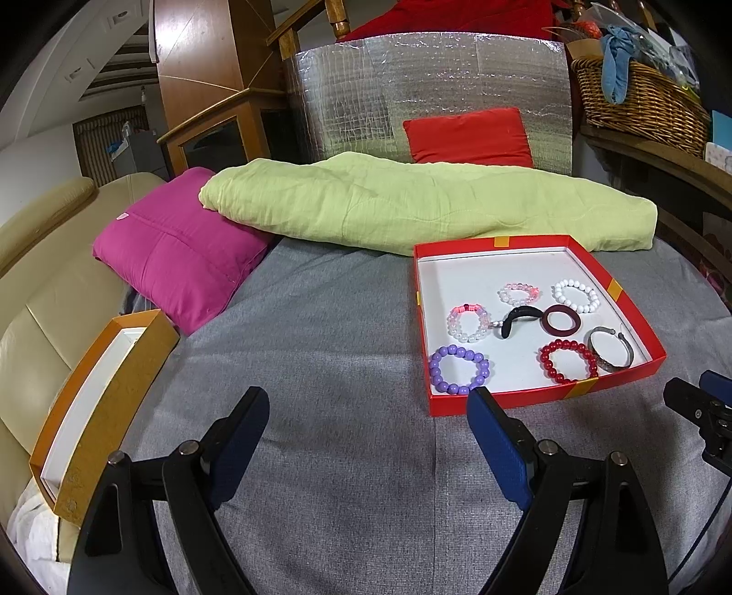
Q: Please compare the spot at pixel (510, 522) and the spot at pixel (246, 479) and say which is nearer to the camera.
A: spot at pixel (510, 522)
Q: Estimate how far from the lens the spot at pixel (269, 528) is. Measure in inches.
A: 6.2
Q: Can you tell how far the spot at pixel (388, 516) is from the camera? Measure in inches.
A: 6.3
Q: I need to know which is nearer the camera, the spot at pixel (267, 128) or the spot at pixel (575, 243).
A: spot at pixel (575, 243)
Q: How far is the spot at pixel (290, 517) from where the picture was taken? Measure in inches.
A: 6.5
